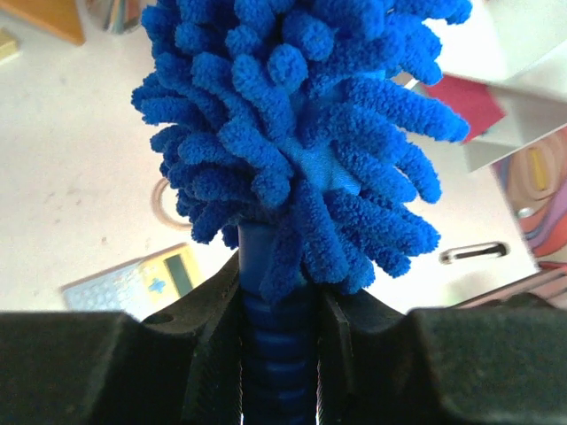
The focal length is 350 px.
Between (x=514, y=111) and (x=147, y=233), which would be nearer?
(x=147, y=233)

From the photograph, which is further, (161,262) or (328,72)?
(161,262)

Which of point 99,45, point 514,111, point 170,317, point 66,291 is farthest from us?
point 514,111

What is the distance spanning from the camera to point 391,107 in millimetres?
81

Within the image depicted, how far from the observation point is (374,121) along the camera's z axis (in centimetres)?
8.0

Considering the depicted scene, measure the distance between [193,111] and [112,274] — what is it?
41.6cm

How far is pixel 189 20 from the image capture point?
83mm

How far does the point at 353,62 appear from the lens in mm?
77

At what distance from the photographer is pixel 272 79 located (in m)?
0.078

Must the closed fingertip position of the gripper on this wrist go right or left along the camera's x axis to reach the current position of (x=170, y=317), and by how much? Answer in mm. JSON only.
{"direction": "left", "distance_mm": 23}

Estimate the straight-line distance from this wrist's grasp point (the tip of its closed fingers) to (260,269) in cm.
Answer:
5.3

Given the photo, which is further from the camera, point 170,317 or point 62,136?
point 62,136

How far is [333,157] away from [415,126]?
0.067 feet

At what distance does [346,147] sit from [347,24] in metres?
0.027

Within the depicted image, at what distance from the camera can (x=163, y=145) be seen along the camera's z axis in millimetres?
105

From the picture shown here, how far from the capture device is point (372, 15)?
0.234ft

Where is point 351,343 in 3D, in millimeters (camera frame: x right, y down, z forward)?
(12, 24, 63)

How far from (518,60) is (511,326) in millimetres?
534

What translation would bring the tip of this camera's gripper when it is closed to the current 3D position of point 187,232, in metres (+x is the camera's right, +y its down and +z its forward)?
(-0.138, 0.011, 0.356)

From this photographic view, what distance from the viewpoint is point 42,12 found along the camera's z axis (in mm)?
490

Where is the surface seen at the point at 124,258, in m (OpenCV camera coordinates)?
(-0.215, 0.063, 0.467)

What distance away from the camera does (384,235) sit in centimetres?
8.4

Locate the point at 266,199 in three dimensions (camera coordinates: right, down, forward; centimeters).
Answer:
(-0.4, -0.3, 8.4)

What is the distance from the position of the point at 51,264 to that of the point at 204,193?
44.9 centimetres

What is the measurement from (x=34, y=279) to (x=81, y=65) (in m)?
0.328

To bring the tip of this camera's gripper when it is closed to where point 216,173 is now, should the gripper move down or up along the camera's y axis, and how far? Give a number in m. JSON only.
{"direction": "up", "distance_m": 0.028}

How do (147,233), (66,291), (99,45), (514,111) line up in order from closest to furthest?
(66,291), (147,233), (99,45), (514,111)
